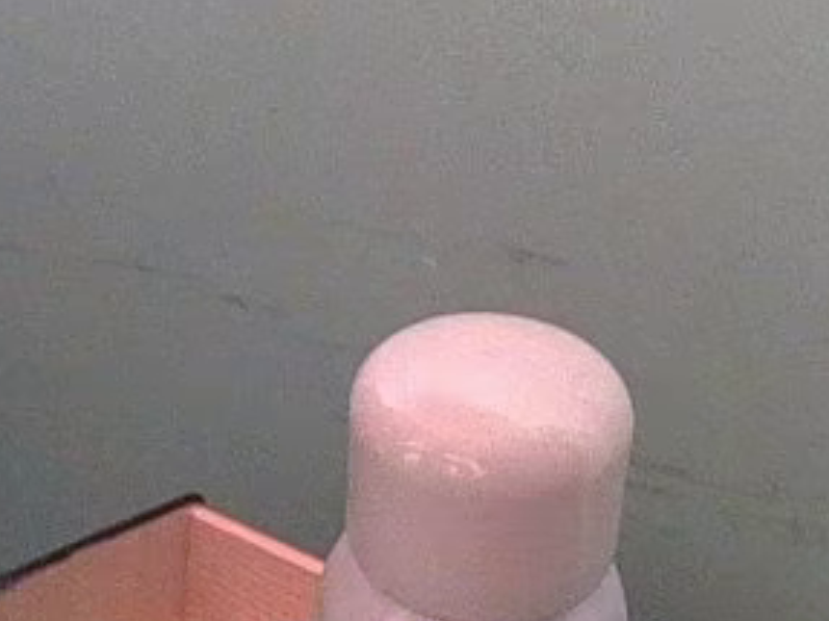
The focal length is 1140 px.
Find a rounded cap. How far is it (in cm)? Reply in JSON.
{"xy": [489, 420], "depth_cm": 12.2}
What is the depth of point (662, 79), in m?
0.332
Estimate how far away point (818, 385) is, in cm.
32.7
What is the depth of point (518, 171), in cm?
36.3
